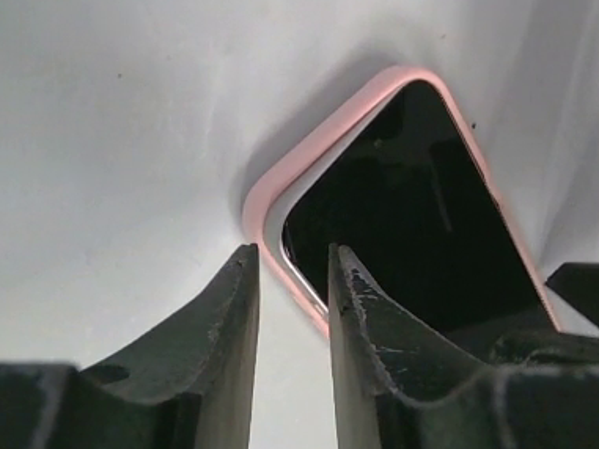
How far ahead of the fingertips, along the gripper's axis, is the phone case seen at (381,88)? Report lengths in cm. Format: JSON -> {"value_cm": 6.0}
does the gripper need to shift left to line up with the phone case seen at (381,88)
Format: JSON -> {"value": false}
